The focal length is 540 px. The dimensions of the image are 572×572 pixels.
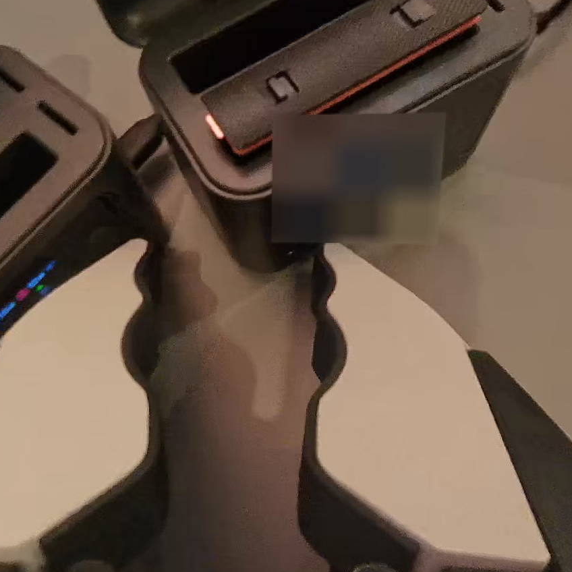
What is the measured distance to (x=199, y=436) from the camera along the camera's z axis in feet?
0.454

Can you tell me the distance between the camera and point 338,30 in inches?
4.27

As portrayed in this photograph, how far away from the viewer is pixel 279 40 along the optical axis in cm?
12.2

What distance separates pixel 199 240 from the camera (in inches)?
6.11

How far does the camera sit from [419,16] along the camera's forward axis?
10.7 centimetres

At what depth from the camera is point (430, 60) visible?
0.110m

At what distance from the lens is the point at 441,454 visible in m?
0.076
